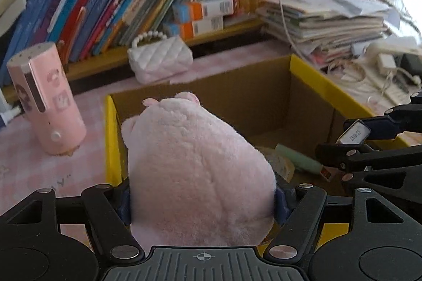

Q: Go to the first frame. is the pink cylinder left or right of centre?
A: left
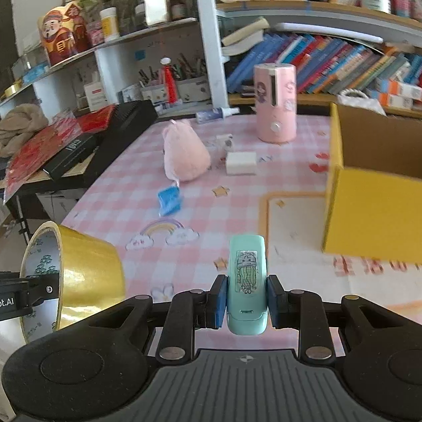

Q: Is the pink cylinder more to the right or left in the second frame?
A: right
